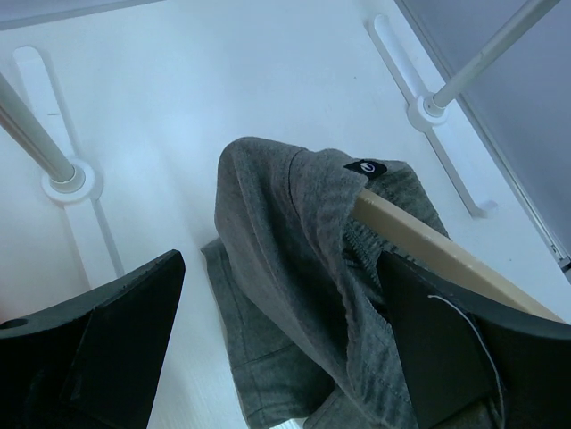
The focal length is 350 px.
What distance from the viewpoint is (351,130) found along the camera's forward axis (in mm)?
523

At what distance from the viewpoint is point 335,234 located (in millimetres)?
140

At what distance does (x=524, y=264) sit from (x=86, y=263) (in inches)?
23.49

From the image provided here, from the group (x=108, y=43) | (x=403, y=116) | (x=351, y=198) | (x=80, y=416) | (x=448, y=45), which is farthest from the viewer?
(x=448, y=45)

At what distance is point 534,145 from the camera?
1.917 ft

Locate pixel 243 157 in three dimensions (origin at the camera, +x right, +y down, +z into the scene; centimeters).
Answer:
(-2.4, -3.3, 19.1)

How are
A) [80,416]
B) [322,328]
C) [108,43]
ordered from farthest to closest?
[108,43] > [322,328] > [80,416]

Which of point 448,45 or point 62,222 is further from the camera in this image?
point 448,45

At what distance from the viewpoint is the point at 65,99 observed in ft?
1.451

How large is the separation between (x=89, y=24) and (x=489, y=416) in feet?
1.989

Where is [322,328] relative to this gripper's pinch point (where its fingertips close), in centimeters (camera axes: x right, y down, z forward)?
(2.2, 4.2, 4.2)

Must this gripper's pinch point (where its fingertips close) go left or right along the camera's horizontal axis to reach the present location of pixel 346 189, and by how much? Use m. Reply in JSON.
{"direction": "right", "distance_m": 0.026}

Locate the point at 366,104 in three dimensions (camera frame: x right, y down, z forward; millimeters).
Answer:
(124, -178, 543)

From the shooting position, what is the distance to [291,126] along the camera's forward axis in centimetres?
50.3

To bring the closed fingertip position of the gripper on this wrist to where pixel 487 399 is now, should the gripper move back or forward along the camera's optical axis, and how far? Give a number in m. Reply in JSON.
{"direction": "back", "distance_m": 0.092}

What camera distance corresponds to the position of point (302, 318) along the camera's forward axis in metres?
0.193

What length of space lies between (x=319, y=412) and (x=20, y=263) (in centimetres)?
36.3

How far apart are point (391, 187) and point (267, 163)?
0.064 m

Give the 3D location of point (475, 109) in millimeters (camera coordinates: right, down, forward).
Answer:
(337, -194, 617)

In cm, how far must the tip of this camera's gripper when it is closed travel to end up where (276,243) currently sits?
4.1

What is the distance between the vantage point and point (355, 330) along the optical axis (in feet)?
0.484

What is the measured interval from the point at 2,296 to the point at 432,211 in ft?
1.416

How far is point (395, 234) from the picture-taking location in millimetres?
147

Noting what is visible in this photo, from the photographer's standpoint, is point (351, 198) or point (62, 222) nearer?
point (351, 198)

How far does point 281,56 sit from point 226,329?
40.5 centimetres

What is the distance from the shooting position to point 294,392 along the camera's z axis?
398 millimetres

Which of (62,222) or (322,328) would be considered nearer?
(322,328)
